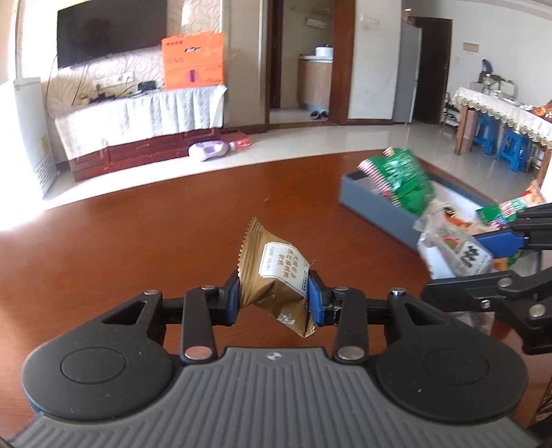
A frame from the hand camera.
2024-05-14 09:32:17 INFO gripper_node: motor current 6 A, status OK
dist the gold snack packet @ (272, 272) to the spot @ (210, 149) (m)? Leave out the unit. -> 1.72
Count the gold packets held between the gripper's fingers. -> One
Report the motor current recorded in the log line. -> 6 A
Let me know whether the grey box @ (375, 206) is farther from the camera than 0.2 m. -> Yes.
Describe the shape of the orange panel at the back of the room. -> Rectangular
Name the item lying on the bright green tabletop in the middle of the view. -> A crinkled packet; the tabletop is brown
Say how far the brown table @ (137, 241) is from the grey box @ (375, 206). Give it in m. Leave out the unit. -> 0.30
